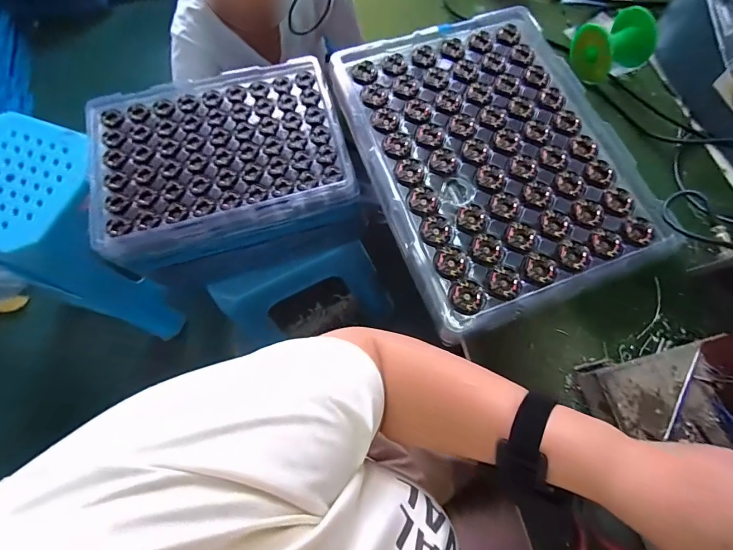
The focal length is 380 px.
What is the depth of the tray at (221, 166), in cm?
60.9
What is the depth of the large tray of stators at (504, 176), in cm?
44.7
